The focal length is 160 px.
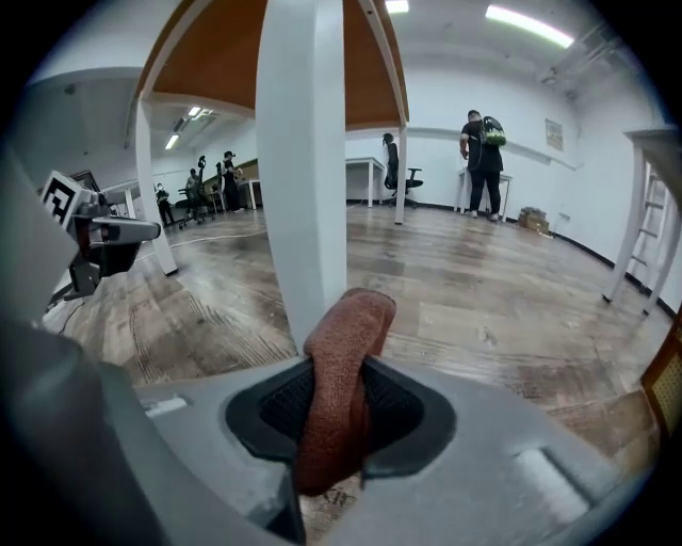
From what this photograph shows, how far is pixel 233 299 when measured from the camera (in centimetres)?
32.4

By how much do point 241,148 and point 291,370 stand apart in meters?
5.661

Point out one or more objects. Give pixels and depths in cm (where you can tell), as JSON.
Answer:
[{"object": "cloth", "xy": [343, 364]}, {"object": "leg", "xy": [304, 180], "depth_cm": 9.0}]

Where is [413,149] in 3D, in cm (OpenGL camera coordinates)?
(125.3, 223.7, -229.6)

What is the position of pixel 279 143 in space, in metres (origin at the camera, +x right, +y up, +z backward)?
(-0.040, 0.084, -0.081)

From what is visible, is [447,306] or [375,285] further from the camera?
[375,285]

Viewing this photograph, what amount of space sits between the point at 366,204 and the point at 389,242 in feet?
8.445

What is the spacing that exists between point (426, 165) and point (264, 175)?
3313 mm

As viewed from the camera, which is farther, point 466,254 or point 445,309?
point 466,254

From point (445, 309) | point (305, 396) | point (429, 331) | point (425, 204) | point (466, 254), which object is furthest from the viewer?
point (425, 204)

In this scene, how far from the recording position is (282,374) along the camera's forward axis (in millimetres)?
75

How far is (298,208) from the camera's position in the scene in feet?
0.330

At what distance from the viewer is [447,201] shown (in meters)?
2.490

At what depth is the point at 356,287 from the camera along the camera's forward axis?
36.2cm

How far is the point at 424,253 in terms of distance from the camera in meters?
0.555

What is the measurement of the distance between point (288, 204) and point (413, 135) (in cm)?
343.1

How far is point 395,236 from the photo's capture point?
0.767m

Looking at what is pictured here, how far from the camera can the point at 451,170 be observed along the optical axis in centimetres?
221.3
